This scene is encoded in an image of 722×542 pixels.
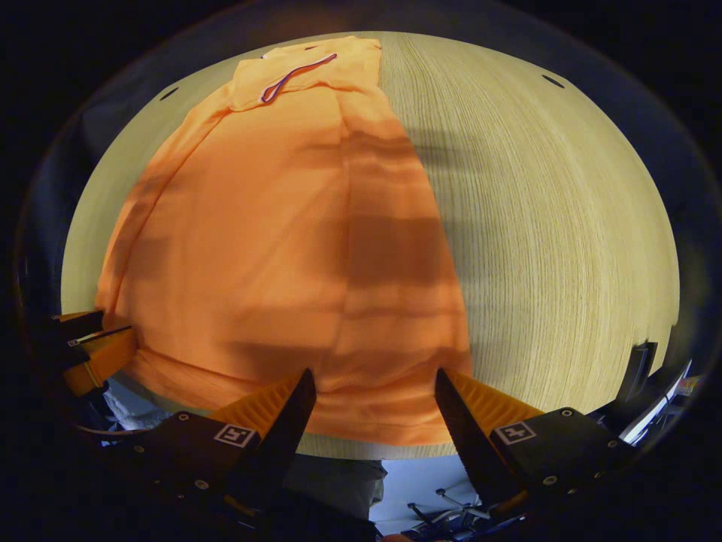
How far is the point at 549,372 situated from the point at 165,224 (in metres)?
0.315

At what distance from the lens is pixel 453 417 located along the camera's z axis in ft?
0.316

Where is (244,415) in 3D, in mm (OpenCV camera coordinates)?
(-55, 75, 83)

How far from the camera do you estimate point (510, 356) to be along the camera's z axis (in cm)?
12.0

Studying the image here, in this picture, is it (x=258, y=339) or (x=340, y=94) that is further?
(x=340, y=94)

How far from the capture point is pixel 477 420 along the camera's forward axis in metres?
0.077

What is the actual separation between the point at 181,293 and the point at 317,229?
0.366 ft

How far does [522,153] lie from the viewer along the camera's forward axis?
0.145 meters

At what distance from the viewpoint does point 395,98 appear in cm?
16.3

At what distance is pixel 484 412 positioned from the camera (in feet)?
0.269

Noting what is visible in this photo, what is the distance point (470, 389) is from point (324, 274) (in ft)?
0.350

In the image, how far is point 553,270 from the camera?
127mm

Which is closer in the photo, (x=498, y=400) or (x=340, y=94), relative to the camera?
(x=498, y=400)

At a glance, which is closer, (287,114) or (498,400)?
(498,400)

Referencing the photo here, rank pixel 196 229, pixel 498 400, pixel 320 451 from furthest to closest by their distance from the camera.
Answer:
pixel 196 229 → pixel 320 451 → pixel 498 400

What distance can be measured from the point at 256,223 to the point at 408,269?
9.9 centimetres

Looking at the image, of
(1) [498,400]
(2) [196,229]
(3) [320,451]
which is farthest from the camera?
(2) [196,229]

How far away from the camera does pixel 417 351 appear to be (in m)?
0.122

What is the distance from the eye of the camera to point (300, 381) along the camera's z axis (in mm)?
116

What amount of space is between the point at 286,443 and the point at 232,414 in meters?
0.029

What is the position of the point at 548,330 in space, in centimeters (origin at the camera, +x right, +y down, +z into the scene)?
(12.4, 4.4, 12.0)

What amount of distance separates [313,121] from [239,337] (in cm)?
18.4

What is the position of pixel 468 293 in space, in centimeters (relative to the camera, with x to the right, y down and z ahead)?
(6.2, 1.4, 12.9)
